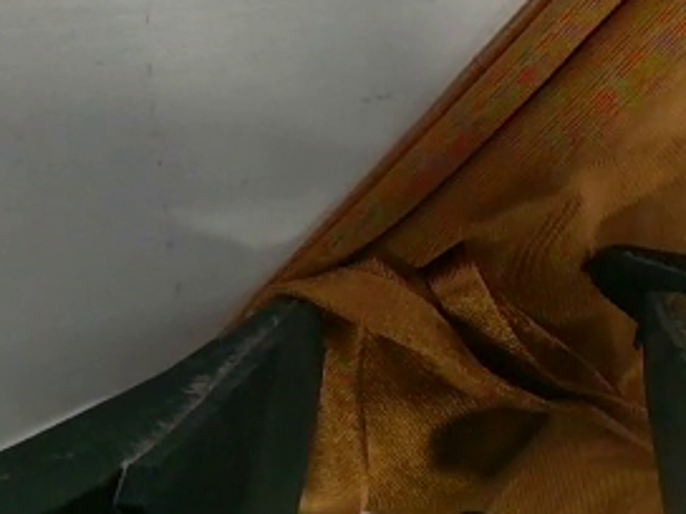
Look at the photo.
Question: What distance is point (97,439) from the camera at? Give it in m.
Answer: 0.096 m

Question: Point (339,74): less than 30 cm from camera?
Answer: Yes

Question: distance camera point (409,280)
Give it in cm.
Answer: 16.2 cm

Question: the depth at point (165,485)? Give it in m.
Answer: 0.092 m

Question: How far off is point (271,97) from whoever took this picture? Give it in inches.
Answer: 5.1 in

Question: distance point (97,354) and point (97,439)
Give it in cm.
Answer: 4.8 cm

